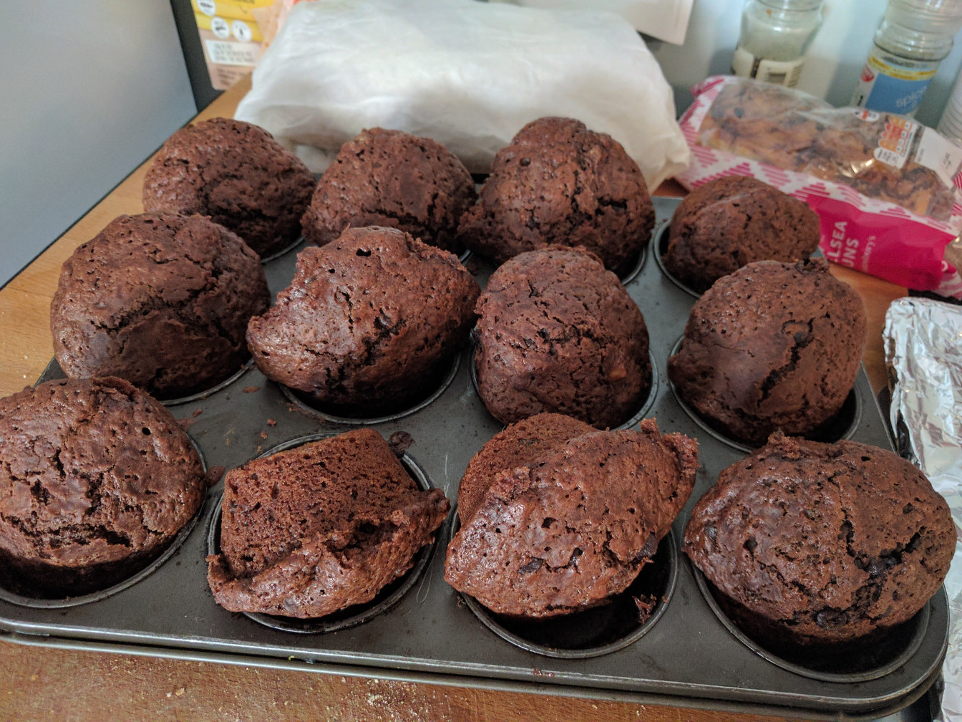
- Is the chocolate muffin at (822, 541) small enough across to fit a 6 in opening? Yes or no?
- yes
- Quick one: depth of the muffin tin cup at (828, 658), in inches? Roughly is fine.
- 9 in
- What's the straight distance from the muffin tin cup at (828, 658) over to the chocolate muffin at (822, 541), in inches? Roughly is fine.
- 2 in
